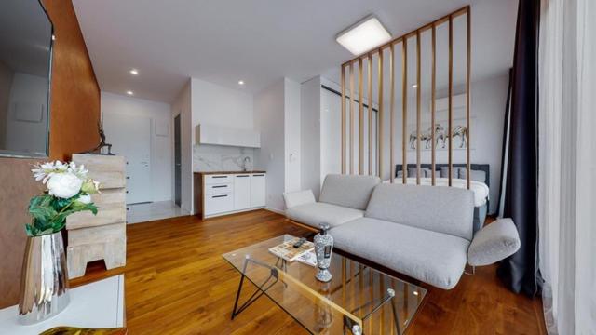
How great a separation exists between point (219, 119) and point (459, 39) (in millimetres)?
4000

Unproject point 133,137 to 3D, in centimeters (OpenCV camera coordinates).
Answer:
(-375, -69, 461)

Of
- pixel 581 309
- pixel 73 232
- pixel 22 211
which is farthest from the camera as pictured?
pixel 73 232

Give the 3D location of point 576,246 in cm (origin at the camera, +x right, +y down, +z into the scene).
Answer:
(113, 32, 82)

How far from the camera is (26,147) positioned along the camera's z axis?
2.78 feet

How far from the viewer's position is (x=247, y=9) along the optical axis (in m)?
2.07

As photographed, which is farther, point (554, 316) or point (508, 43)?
point (508, 43)

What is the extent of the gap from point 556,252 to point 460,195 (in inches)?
25.4

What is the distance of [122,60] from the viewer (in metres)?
3.05

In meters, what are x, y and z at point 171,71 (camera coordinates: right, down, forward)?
(-2.13, -1.63, 3.41)

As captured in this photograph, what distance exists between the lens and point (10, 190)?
0.92 metres

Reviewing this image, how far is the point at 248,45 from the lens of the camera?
271 centimetres

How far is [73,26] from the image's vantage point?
2.05 m

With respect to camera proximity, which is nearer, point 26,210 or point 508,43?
point 26,210

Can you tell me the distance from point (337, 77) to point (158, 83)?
3410mm

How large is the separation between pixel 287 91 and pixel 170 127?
3341 mm

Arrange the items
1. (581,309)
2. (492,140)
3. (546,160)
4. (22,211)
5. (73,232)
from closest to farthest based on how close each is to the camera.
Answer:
(581,309) < (22,211) < (546,160) < (73,232) < (492,140)

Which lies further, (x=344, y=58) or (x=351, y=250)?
(x=344, y=58)

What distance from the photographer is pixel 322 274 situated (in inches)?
46.4

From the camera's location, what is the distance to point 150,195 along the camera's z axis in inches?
191

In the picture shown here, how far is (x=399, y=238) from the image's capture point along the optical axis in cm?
156

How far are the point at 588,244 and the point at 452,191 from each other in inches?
43.3

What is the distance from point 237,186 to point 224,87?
2.06 meters
